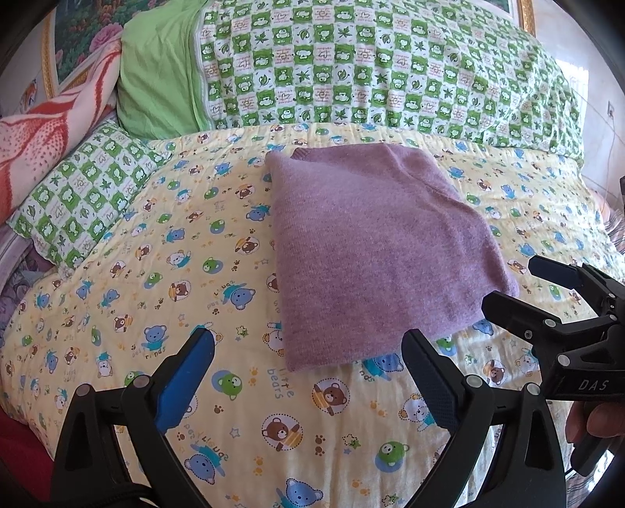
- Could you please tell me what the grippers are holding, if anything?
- The grippers don't appear to be holding anything; their jaws are open and empty.
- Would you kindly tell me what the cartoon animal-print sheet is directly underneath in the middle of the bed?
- A folded purple cloth item
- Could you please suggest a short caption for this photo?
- Robot grippers over folded fabric
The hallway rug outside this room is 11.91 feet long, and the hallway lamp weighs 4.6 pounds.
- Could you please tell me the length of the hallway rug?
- The hallway rug is 11.91 feet long.
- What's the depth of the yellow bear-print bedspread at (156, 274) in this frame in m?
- Approximately 0.269 meters
